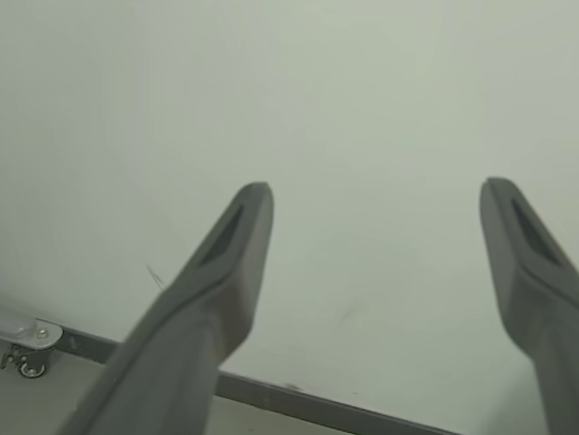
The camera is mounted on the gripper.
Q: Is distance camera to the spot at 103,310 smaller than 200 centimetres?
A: yes
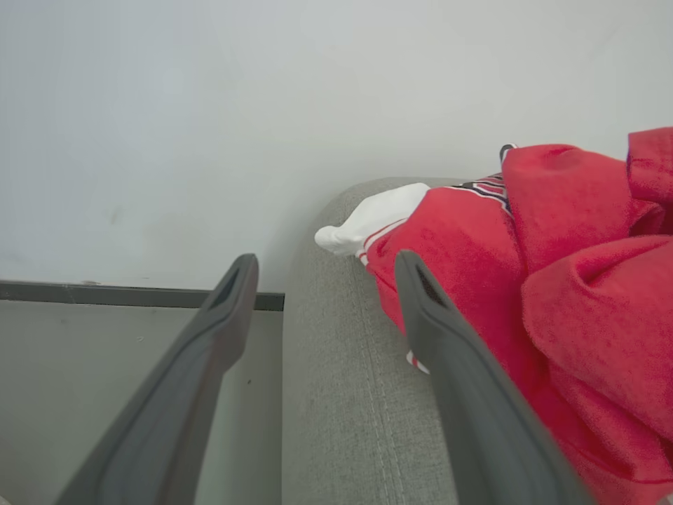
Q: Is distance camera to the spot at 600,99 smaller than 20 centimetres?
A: no
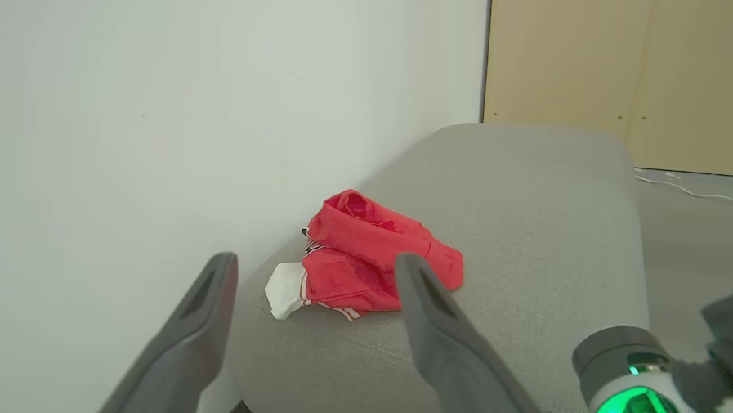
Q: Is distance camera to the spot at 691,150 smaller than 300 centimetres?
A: yes
